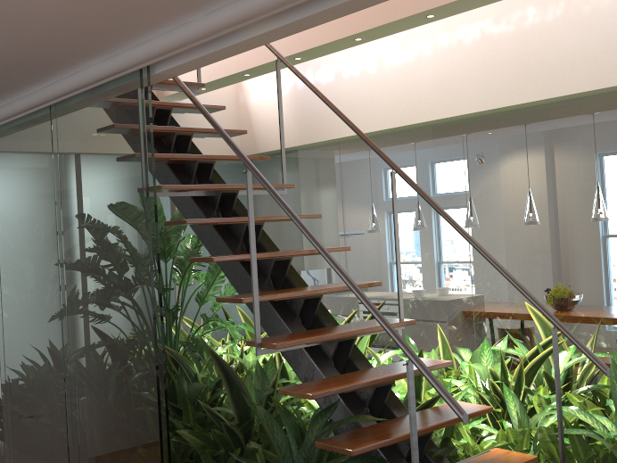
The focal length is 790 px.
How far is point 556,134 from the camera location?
452 cm

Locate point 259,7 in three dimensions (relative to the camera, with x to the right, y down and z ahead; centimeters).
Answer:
(-15, -68, 239)

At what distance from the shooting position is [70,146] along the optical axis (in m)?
3.73

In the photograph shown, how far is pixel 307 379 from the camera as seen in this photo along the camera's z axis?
325 cm

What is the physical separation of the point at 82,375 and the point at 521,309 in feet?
8.42

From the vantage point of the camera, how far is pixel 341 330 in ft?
10.7

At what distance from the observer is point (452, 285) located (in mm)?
5183

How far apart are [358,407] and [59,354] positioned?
1.65 m

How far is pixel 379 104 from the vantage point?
5.43 m

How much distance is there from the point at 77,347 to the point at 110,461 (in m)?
0.56

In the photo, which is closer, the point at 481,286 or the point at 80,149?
the point at 80,149

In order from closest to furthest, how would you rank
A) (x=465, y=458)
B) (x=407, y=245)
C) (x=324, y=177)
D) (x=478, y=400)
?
(x=465, y=458)
(x=478, y=400)
(x=407, y=245)
(x=324, y=177)

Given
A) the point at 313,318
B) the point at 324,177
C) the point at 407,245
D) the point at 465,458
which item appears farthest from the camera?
the point at 324,177

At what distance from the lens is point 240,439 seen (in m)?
3.52

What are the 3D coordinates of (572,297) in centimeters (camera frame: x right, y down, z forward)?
(152, 38, 449)

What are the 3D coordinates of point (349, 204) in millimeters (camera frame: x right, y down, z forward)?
(306, -202, 5934)

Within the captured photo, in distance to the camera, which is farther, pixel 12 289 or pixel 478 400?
pixel 12 289

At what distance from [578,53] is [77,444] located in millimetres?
3259

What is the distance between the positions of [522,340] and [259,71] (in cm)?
248

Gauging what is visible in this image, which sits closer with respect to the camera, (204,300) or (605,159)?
(605,159)

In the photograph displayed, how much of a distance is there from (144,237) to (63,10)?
39.3 inches

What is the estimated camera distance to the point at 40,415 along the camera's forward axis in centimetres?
416

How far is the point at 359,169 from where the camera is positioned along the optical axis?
5.82 m
